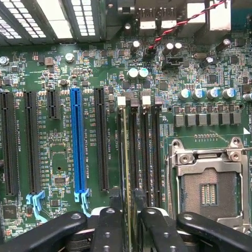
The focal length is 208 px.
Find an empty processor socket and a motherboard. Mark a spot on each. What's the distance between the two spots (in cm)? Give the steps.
Empty processor socket: pixel (208, 189), depth ≈ 18.9 cm
Motherboard: pixel (61, 147), depth ≈ 18.7 cm
Difference across the image ≈ 14.0 cm
Depth difference = 18.9 - 18.7 = 0.2 cm
Distance = sqrt(difference across the image^2 + depth difference^2) = sqrt(14.0^2 + 0.2^2) = 14.0 cm
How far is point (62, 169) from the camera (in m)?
0.19
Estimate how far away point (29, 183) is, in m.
0.18
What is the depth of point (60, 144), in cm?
18.7
